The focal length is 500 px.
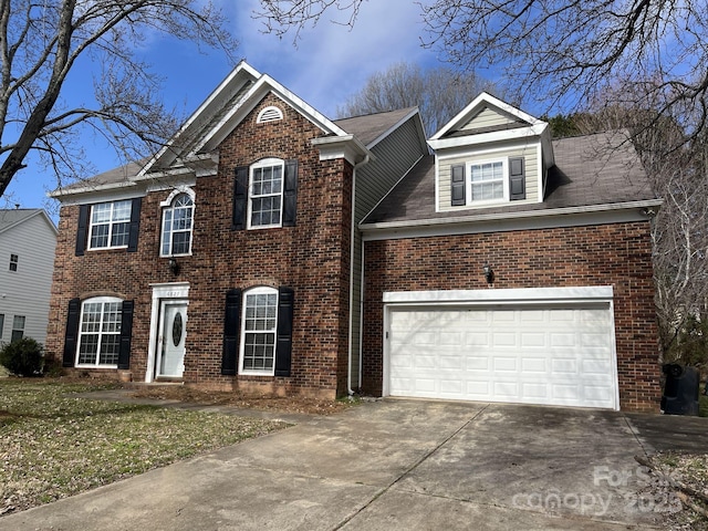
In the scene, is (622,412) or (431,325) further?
(431,325)

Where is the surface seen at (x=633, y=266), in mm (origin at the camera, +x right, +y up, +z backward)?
(5382, -11, -9594)

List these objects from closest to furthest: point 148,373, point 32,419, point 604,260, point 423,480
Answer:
point 423,480 → point 32,419 → point 604,260 → point 148,373

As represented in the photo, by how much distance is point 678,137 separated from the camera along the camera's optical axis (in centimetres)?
1020

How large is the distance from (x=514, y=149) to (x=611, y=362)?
16.5ft

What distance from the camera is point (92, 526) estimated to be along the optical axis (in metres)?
3.94

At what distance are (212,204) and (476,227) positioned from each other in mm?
6526

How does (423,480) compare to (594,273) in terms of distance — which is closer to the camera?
(423,480)

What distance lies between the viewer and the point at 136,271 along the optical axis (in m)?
14.4

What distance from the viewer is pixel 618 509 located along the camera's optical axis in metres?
4.26

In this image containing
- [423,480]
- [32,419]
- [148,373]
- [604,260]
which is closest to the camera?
[423,480]

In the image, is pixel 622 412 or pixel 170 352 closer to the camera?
pixel 622 412

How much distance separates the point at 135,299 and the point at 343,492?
37.2 ft

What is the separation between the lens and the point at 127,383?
13.5 m

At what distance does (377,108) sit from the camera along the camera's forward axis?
29719mm

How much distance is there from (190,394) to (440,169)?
25.8 ft

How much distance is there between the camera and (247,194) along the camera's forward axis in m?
12.2

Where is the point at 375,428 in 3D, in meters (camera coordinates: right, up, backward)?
(0.34, -2.57, -7.84)

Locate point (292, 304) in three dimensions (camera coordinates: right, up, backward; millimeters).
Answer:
(-1390, -889, -11273)

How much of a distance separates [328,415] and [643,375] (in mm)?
5922

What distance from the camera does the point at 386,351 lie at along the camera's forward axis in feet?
38.0

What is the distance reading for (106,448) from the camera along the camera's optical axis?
623cm

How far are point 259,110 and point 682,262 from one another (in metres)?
13.4
